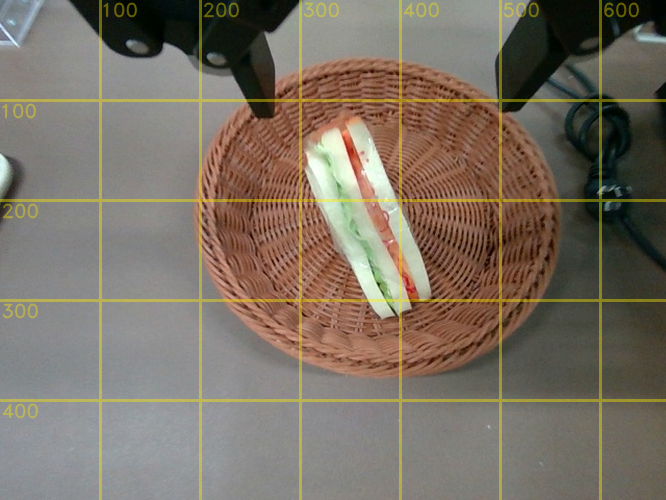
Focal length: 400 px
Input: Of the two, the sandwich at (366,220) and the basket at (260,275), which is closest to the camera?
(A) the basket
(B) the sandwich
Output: B
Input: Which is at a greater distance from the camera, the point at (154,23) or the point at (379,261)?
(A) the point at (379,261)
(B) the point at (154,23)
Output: A
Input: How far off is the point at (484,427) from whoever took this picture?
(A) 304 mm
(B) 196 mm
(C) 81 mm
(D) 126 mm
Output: A
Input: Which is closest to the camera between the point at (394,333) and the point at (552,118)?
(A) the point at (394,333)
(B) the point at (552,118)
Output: A
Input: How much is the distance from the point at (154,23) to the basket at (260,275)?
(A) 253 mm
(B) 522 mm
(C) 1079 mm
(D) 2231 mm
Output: A
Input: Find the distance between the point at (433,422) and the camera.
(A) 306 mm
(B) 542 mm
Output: A
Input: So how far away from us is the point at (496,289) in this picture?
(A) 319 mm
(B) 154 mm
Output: A
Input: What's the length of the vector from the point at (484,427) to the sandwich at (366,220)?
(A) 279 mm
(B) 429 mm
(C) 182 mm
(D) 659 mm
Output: C
